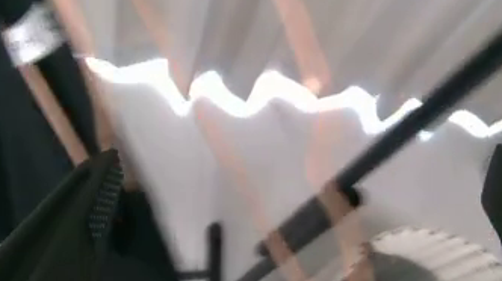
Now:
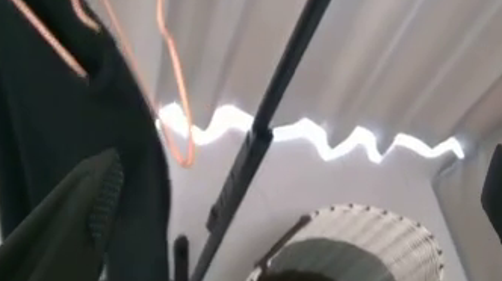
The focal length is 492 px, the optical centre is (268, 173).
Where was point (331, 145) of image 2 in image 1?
[381, 118]
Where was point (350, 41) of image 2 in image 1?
[420, 13]
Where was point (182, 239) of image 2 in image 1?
[216, 226]
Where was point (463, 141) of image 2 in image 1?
out of view
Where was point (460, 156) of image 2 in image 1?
out of view
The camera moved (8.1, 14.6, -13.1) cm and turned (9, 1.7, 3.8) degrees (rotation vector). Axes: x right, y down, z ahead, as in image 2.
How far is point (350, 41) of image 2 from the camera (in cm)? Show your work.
Match in image 1: (420, 13)
Lens distortion: small
Corrected for the turn = (420, 13) rotated by (-9, -1.7, -3.8) degrees = (391, 87)
Parallax in y = 87 − 41 = 46 px
Pixels from centre = 87 − 173 = -86 px
Depth = (focal length × move down − pixels from centre × move ahead) ÷ parallax = (492 × 14.6 − (-86) × (-13.1)) ÷ 46 = (7183.2 − 1126.6) ÷ 46 = 6056.6 ÷ 46 = 131.7 cm
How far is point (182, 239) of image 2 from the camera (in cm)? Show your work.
Match in image 1: (216, 226)
Lens distortion: small
Corrected for the turn = (216, 226) rotated by (-9, -1.7, -3.8) degrees = (206, 310)
Parallax in y = 310 − 239 = 71 px
Pixels from centre = 310 − 173 = 137 px
Depth = (focal length × move down − pixels from centre × move ahead) ÷ parallax = (492 × 14.6 − 137 × (-13.1)) ÷ 71 = (7183.2 − (-1794.7)) ÷ 71 = 8977.9 ÷ 71 = 126.4 cm
